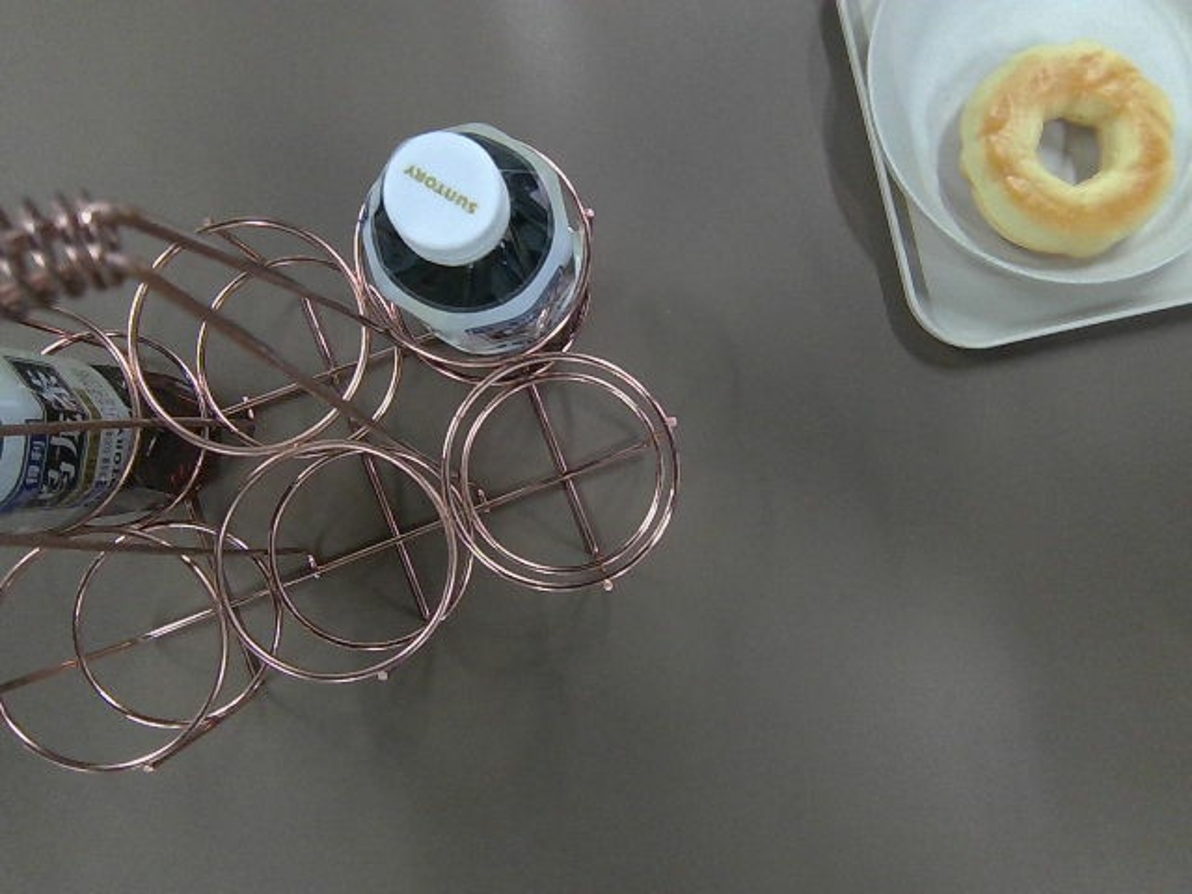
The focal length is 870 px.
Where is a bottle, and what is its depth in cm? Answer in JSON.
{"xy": [474, 231], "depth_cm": 21.6}
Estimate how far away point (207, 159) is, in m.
0.428
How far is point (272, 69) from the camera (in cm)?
43.2
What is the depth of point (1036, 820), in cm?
42.8
